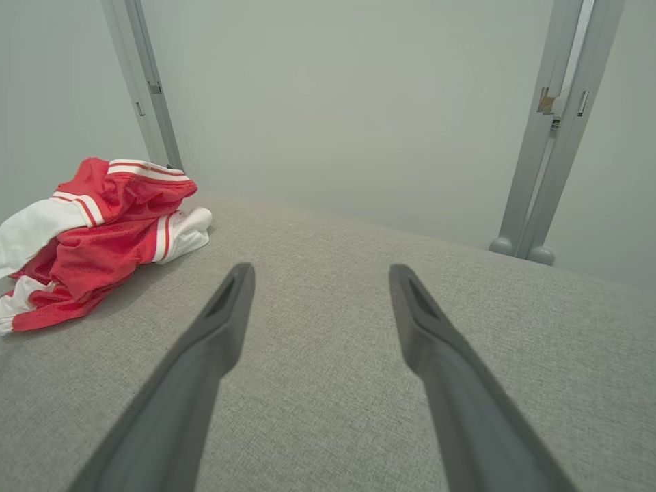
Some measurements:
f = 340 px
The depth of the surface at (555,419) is 20.9 cm.
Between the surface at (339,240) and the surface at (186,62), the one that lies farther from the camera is the surface at (186,62).
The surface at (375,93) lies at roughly 64.8 cm from the camera.
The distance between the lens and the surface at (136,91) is 87.8 cm.
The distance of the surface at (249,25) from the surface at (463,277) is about 69.8 cm.
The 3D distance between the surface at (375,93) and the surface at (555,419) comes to 59.3 cm.
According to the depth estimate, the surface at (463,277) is 34.1 cm from the camera.
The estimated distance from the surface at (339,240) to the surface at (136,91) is 82.2 cm.
